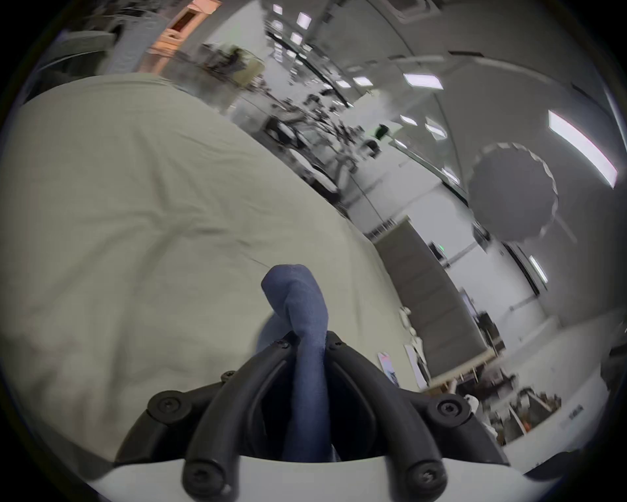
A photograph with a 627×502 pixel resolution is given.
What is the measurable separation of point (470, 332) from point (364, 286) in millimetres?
678

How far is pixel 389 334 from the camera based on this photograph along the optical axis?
0.643 meters

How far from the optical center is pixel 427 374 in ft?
2.286

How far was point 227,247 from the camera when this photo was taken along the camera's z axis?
1.102ft

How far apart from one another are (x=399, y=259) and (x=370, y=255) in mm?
270

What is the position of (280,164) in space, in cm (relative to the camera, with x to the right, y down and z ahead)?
(-19.1, -50.5, 101.3)

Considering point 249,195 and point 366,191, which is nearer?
point 249,195

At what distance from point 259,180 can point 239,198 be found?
7.94 inches

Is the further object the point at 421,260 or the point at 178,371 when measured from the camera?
the point at 421,260

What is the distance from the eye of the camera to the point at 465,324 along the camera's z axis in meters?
0.732

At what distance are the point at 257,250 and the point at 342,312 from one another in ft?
0.941

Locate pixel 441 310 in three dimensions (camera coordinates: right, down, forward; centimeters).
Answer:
(73.0, 33.7, 87.4)

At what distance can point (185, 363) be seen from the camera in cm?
16.1

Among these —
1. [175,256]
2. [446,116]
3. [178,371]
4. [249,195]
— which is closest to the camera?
[178,371]

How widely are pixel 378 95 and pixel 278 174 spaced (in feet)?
20.417

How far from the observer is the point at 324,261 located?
0.624 m

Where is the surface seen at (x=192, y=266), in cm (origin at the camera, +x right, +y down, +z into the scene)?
(-18.9, 2.4, 25.3)

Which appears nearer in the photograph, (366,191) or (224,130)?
(224,130)

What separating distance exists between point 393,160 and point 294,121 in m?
2.182

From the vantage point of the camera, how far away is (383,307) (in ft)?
2.547

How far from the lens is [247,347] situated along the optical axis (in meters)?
0.242

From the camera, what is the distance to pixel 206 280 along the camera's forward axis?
260 mm

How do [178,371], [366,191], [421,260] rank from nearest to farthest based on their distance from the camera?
[178,371] → [421,260] → [366,191]
